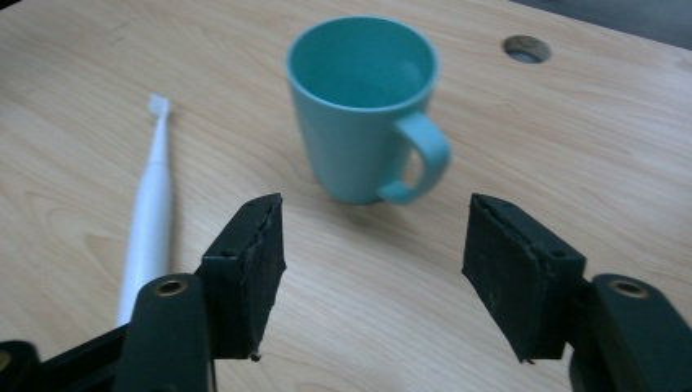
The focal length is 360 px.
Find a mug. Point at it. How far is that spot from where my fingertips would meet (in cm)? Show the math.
Where the fingertips would meet: at (373, 216), depth ≈ 11.2 cm
Mug: at (361, 61), depth ≈ 24.1 cm
Forward = object depth - fingertip depth = 24.1 - 11.2 = 12.9 cm
Right of the fingertips ≈ 0.2 cm
Down from the fingertips ≈ -9.8 cm
Straight-line distance = √(forward² + right² + down²) = √(12.9² + 0.2² + (-9.8)²) = 16.2 cm
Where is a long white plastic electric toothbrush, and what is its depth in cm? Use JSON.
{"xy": [150, 231], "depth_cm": 22.8}
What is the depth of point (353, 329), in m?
0.213
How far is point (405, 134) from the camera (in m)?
0.182
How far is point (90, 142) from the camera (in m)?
0.298
